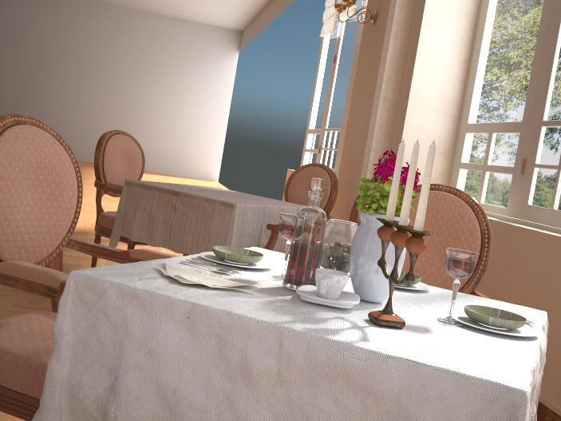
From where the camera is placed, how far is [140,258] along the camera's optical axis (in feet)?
6.35

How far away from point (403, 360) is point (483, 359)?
0.51 ft

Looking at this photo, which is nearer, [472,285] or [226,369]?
[226,369]

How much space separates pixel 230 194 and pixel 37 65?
49.9ft

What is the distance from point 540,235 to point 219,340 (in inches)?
88.3

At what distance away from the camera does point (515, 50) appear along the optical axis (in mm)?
3781

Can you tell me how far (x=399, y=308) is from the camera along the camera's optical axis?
1391 millimetres

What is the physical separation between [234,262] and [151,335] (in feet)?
1.41

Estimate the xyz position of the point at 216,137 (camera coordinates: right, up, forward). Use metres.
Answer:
(-1.68, 1.91, 18.61)

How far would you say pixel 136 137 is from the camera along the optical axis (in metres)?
18.2

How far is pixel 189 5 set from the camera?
1619 cm

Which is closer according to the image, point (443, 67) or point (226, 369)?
point (226, 369)

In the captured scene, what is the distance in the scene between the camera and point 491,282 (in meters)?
3.38

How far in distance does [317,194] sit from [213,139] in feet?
57.1

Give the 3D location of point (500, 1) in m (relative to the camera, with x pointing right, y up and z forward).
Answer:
(1.27, 1.20, 4.04)

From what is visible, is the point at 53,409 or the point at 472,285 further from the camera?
the point at 472,285

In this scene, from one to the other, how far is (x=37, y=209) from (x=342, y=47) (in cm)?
606

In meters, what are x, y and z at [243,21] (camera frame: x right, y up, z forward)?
(-0.89, 4.57, 17.05)

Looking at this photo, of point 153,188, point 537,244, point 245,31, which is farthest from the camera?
point 245,31

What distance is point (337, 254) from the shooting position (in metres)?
1.47

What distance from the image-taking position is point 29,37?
17.5 metres

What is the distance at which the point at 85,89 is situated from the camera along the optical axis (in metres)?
17.9

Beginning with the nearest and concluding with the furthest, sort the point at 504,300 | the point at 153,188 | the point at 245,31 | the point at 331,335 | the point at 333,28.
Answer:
the point at 331,335
the point at 504,300
the point at 153,188
the point at 333,28
the point at 245,31
